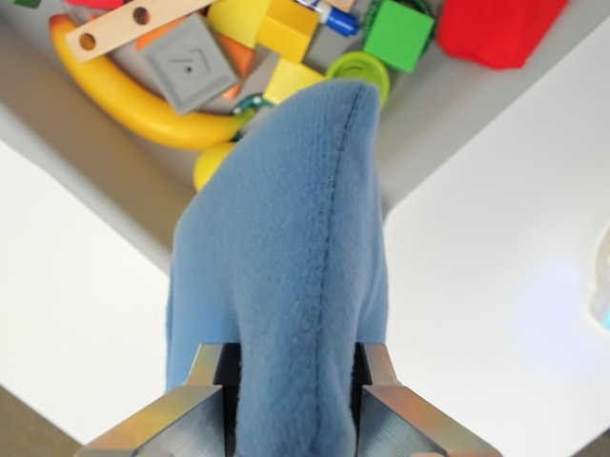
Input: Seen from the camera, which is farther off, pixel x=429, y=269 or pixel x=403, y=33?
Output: Pixel x=429, y=269
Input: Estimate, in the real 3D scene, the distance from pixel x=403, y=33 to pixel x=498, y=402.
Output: ~41.4 centimetres
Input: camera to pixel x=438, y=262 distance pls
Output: ~50.1 centimetres
